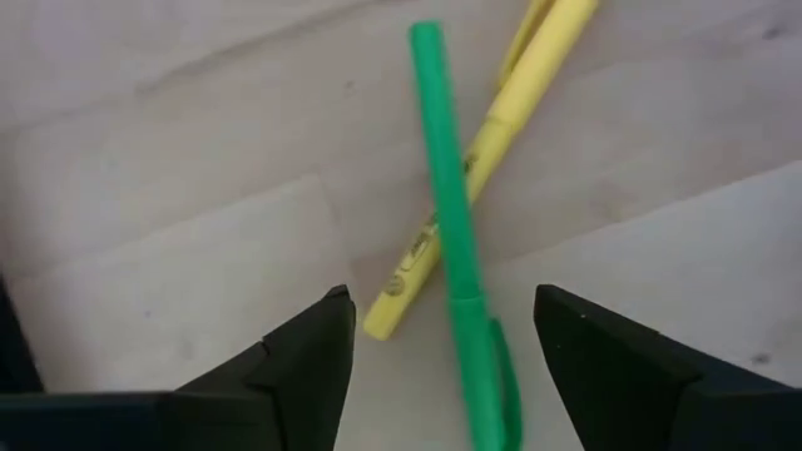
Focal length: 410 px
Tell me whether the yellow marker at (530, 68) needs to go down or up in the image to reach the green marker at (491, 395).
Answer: Down
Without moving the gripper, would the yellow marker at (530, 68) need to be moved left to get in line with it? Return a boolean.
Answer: True
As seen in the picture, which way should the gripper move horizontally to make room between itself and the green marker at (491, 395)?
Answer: Left
